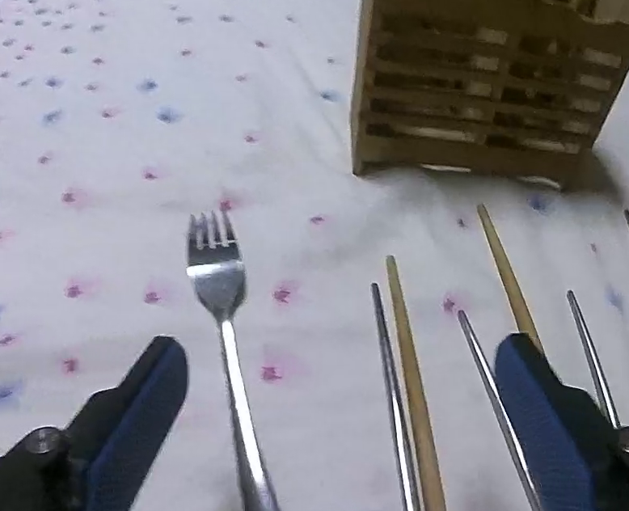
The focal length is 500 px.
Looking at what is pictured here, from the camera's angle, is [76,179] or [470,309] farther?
[76,179]

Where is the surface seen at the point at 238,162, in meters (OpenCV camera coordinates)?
(-0.042, -0.052, 0.273)

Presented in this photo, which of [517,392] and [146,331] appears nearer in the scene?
[517,392]

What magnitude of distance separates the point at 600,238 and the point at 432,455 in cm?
16.7

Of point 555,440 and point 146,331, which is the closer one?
point 555,440

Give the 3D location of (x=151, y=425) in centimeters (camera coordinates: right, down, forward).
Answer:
(-3.3, 3.4, 9.3)

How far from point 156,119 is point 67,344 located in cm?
15.9

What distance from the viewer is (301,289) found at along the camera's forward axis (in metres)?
0.223

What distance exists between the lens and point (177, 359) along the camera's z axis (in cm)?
10.8

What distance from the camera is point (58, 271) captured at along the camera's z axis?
21.7 cm

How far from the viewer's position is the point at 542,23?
0.200 m

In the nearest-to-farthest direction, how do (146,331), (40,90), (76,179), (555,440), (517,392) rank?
(555,440) → (517,392) → (146,331) → (76,179) → (40,90)

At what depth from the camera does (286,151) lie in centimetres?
28.1

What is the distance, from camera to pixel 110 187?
25.3 centimetres

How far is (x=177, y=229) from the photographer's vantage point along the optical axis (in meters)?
0.239

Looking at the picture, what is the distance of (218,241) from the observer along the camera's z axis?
9.28 inches

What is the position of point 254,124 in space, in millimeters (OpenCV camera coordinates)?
(-37, -80, 296)

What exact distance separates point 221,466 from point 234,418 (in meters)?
0.020

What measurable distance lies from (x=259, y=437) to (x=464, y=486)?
0.261ft

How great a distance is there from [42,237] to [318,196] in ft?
0.479

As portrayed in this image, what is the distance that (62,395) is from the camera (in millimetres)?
180

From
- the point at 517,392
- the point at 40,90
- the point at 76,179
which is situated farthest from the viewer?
the point at 40,90

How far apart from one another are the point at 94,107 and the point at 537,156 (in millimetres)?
281
